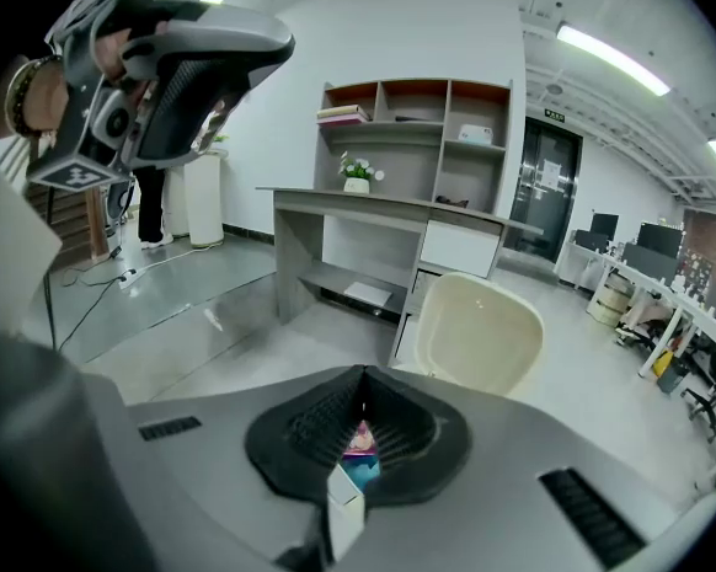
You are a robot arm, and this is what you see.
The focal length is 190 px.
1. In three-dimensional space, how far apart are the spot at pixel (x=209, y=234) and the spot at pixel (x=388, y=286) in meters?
1.472
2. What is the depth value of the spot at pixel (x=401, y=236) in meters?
0.946
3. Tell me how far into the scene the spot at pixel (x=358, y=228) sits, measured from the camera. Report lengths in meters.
1.036
